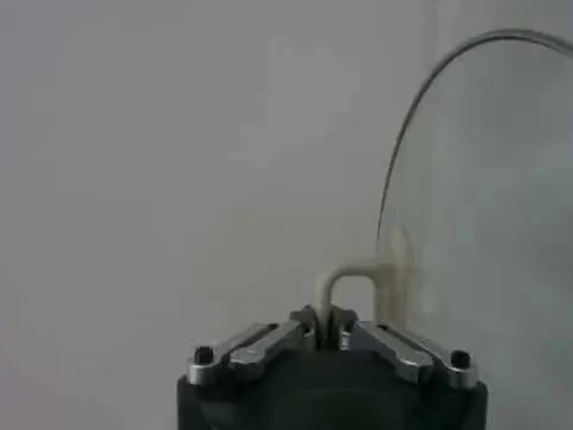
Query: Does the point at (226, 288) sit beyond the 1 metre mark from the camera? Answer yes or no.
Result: No
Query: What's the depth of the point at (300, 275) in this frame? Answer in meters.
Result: 0.552 metres
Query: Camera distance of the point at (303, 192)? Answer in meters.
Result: 0.539 metres
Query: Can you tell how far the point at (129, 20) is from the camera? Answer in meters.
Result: 0.515 metres
